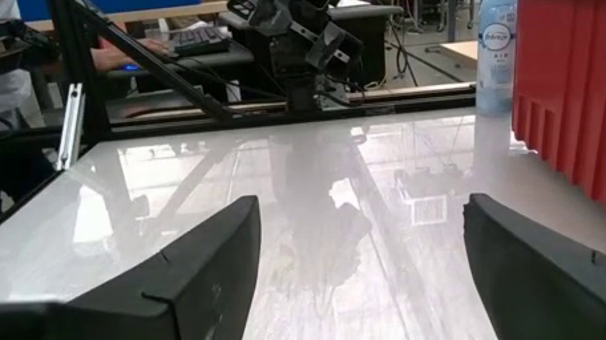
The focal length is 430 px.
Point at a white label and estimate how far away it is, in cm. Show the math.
Location: (496, 56)
Edges: (497, 8), (497, 86)
Size in pixels = 86 − 8 = 78 px
Real size ≈ 13.0 cm
Distance from the camera = focal length × real size ÷ size in pixels = 430 × 13.0 ÷ 78 = 71.7 cm
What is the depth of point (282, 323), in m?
0.331
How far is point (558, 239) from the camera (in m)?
0.080
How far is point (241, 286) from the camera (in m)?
0.090
